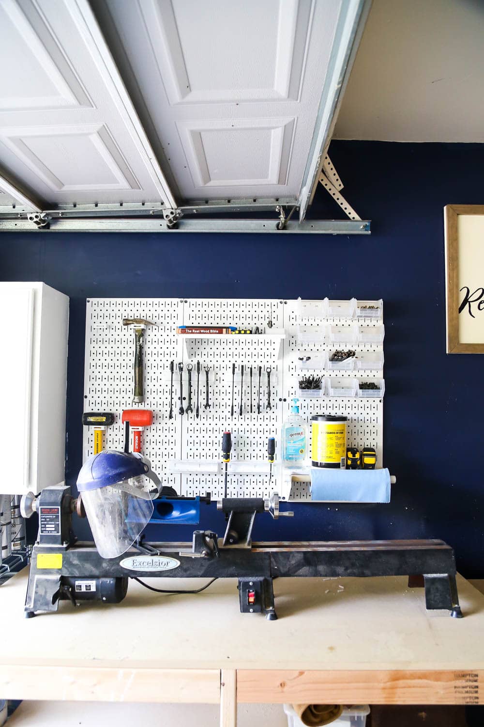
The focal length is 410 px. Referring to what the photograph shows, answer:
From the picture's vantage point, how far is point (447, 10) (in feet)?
4.40

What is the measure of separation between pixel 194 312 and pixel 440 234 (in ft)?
4.12

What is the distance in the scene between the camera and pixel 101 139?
1.46 m

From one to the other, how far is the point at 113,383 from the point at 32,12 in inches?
52.8

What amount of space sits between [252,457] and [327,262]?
1.00 metres

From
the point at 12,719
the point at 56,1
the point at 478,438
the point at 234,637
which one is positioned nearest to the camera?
the point at 56,1

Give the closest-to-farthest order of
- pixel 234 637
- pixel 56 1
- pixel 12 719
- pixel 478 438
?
pixel 56 1 < pixel 234 637 < pixel 12 719 < pixel 478 438

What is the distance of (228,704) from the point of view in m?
1.16

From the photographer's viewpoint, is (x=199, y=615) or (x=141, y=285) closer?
(x=199, y=615)

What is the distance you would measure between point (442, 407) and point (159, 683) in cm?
160

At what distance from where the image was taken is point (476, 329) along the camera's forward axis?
1969 mm

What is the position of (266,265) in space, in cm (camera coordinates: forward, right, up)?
(201, 12, 48)

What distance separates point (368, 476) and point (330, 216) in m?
1.23

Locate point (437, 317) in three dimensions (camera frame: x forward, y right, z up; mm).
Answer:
(1992, 944, 221)

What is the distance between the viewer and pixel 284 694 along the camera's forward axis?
3.80ft

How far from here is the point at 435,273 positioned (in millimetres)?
2004

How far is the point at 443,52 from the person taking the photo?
1.52 m

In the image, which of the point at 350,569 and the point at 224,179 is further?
the point at 224,179

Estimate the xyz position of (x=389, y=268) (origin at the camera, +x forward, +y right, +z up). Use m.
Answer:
(2.00, 0.71, 0.46)

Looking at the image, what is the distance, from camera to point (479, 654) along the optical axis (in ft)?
4.01

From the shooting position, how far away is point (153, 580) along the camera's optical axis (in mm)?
1673

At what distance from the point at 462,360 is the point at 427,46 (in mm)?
1293

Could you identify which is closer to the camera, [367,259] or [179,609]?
[179,609]
